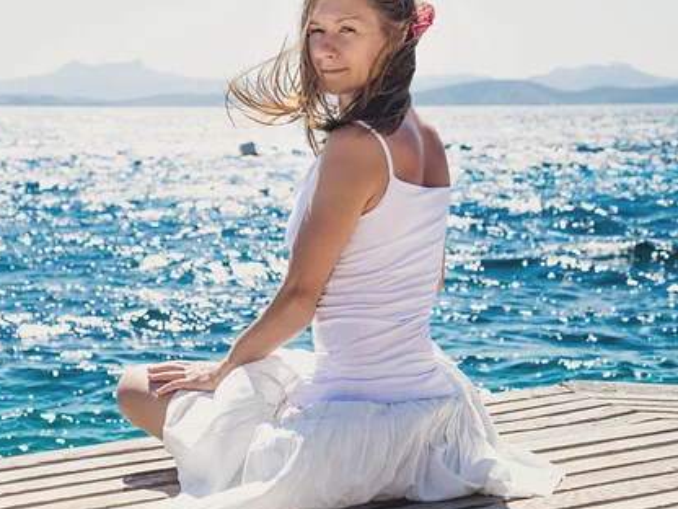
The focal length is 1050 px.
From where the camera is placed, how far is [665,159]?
47.3 m

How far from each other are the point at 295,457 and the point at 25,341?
9191 mm

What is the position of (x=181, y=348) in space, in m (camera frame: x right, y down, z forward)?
(-1.74, 1.04, 11.57)

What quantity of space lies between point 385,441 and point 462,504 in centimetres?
35

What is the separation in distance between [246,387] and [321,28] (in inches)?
44.6

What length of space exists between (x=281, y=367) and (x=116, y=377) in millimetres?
7238

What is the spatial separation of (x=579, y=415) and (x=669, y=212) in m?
21.7

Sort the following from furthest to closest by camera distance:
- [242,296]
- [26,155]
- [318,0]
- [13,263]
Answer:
[26,155]
[13,263]
[242,296]
[318,0]

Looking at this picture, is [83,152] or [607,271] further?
[83,152]

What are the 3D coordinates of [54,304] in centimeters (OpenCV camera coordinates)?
(-384, 67, 1403)

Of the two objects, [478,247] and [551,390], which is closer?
[551,390]

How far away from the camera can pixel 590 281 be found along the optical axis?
51.7 feet

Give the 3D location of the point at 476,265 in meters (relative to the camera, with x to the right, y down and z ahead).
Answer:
(2.27, 0.17, 17.39)

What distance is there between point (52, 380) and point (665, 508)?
7681 mm

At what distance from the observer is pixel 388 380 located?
3.29 m

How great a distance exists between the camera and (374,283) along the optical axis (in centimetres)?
319

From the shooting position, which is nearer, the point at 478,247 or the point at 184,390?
the point at 184,390

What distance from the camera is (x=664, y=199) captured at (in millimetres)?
28259

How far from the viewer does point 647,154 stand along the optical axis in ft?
170

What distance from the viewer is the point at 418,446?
3328mm

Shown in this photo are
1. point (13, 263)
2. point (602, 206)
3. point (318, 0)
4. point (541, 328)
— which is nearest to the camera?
point (318, 0)

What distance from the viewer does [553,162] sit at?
4787cm

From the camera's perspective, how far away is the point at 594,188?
3232 cm
